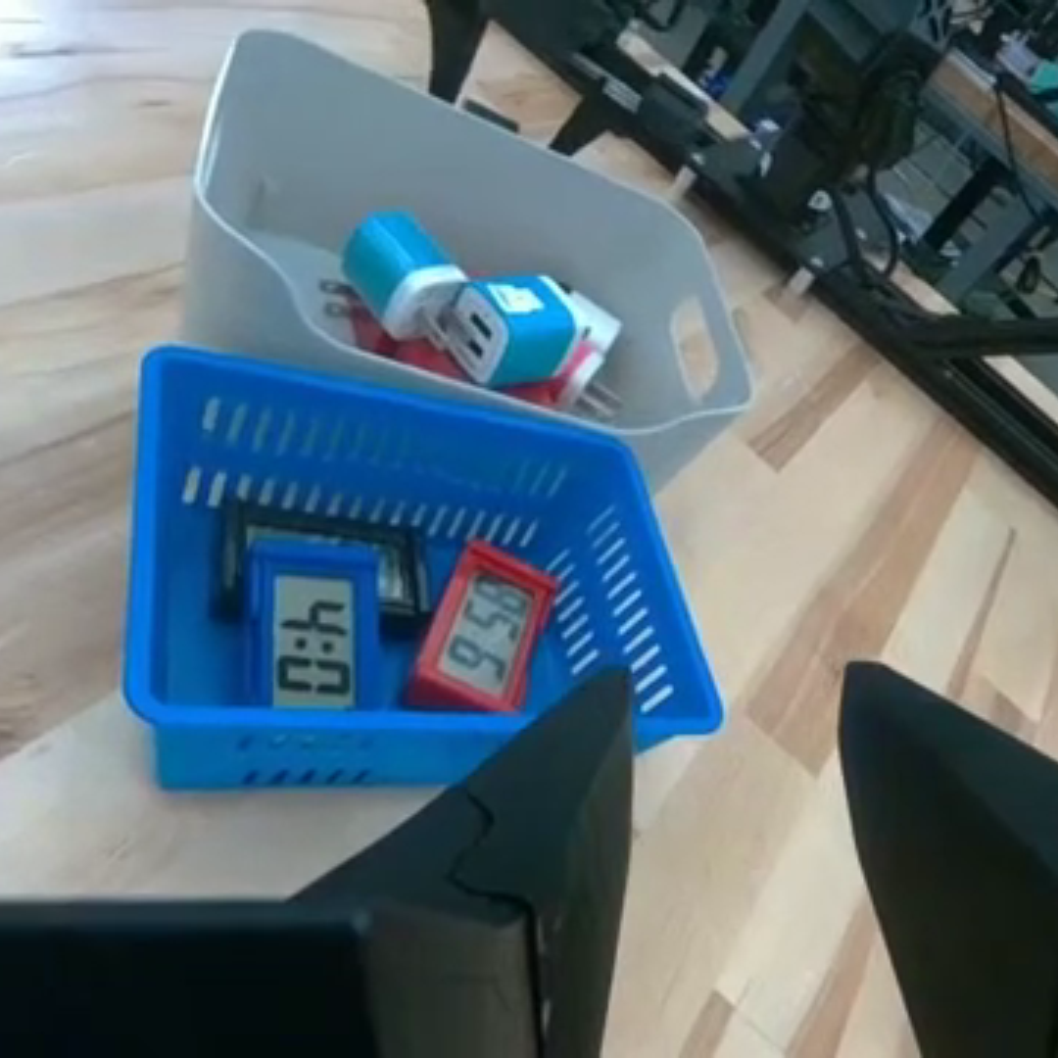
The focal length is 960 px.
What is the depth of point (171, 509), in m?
0.28
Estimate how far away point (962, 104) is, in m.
1.72
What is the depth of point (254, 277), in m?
0.27
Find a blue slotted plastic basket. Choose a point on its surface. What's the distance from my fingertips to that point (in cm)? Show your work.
Where the fingertips would meet: at (750, 704), depth ≈ 11.0 cm
Blue slotted plastic basket: at (274, 436), depth ≈ 27.9 cm
Forward = object depth − fingertip depth = 27.9 − 11.0 = 16.9 cm
Right of the fingertips ≈ -12.4 cm
Down from the fingertips ≈ -4.9 cm
Straight-line distance = √(forward² + right² + down²) = √(16.9² + (-12.4)² + (-4.9)²) = 21.5 cm
